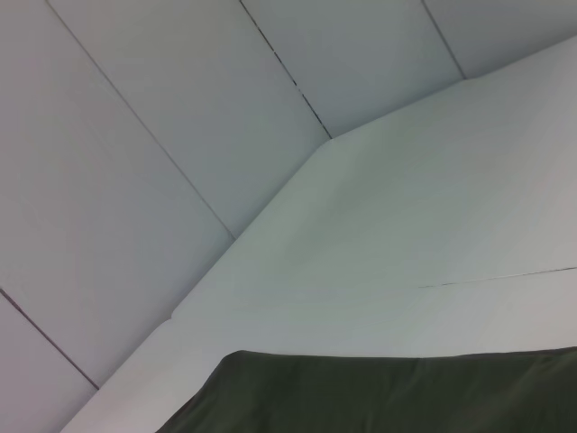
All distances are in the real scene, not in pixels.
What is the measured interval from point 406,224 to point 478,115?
273mm

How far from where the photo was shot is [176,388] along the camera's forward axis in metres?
0.721

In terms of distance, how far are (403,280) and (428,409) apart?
0.190 meters

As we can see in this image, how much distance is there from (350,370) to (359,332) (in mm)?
55

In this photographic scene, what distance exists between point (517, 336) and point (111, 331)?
0.725 metres

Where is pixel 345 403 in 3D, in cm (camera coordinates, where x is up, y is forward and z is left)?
(-15.8, 47.0, -4.5)

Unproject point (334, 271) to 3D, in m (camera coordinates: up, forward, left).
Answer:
(-0.067, 0.705, -0.054)

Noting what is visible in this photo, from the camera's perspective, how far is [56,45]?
93.5 centimetres

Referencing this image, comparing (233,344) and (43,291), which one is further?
(43,291)

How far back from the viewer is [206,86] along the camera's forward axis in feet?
3.699

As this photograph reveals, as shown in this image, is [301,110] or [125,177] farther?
[301,110]

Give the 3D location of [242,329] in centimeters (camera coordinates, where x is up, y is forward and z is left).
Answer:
(-15.0, 74.0, 6.8)

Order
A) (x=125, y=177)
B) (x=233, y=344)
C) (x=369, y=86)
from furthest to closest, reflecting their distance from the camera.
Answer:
1. (x=369, y=86)
2. (x=125, y=177)
3. (x=233, y=344)

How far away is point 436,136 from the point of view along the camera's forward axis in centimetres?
88.0

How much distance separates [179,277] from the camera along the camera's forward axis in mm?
1044

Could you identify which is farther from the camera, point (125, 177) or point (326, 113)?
point (326, 113)

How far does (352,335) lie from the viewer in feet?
1.815

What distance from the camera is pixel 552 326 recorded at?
40.3cm

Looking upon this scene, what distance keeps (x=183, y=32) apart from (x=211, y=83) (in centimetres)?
11.1

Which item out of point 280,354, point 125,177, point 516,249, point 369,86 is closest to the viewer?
point 516,249

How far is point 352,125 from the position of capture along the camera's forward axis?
1260 millimetres

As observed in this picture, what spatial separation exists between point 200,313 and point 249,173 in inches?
15.08

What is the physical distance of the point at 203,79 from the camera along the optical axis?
112.2cm
